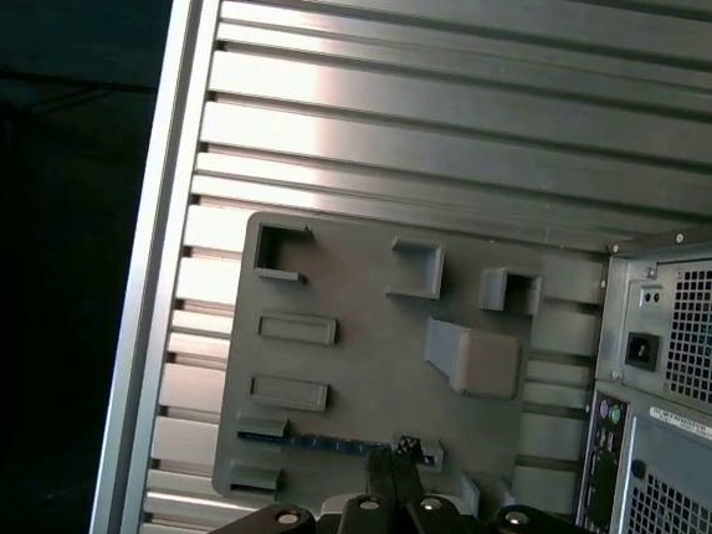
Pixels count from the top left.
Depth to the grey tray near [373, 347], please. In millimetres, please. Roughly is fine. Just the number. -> 358
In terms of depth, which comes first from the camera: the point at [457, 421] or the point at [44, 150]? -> point at [457, 421]
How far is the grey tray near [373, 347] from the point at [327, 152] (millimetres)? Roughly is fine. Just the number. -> 150
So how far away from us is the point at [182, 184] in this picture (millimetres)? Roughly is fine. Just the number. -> 371
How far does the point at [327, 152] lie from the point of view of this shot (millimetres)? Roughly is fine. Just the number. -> 374
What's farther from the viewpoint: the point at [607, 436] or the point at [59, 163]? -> point at [59, 163]
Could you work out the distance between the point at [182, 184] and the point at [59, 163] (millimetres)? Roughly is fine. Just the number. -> 1023
